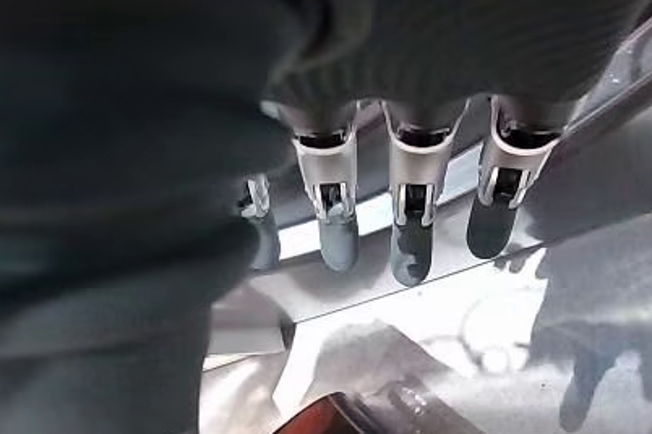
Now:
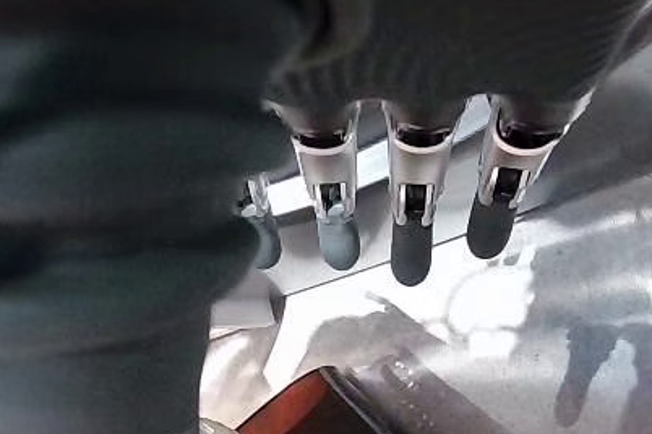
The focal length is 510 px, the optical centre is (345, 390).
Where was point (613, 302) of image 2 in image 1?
[619, 334]
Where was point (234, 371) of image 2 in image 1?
[244, 396]
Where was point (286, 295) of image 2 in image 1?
[296, 322]
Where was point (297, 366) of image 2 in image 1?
[306, 392]
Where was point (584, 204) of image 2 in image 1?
[588, 239]
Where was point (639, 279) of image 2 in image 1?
[643, 312]
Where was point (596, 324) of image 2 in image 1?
[601, 355]
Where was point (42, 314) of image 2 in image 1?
on the gripper
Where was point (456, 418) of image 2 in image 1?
out of view
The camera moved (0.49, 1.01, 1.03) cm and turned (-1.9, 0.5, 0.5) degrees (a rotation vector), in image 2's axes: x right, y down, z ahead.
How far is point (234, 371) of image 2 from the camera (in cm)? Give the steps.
In image 1: (244, 396)
Lens distortion: small
Corrected for the turn = (244, 396) rotated by (1.9, -0.5, -0.5) degrees = (239, 380)
Parallax in y = 380 − 371 = 9 px, too small to triangulate
Estimated depth ≈ 78.1 cm
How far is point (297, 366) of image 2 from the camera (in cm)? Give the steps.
In image 1: (306, 392)
Lens distortion: small
Corrected for the turn = (306, 392) rotated by (1.9, -0.5, -0.5) degrees = (301, 375)
Parallax in y = 375 − 366 = 9 px, too small to triangulate
Estimated depth ≈ 70.6 cm
